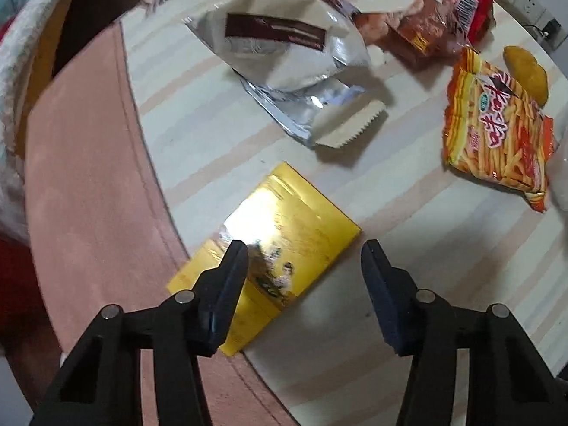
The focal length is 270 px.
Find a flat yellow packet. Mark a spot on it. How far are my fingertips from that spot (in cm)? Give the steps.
Where the fingertips would meet: pixel (302, 244), depth ~ 13.1 cm
Flat yellow packet: pixel (284, 228), depth ~ 13.1 cm
Ahead = object depth - fingertip depth = 13.1 - 13.1 = 0.0 cm
Right of the fingertips ~ -0.9 cm
Down from the fingertips ~ -0.8 cm
Distance = sqrt(ahead**2 + right**2 + down**2) = sqrt(0.0**2 + (-0.9)**2 + (-0.8)**2) = 1.2 cm
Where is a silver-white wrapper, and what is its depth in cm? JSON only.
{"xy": [288, 42], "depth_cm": 11.7}
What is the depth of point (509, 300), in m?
0.112
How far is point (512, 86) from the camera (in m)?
0.115
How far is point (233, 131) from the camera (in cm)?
15.7
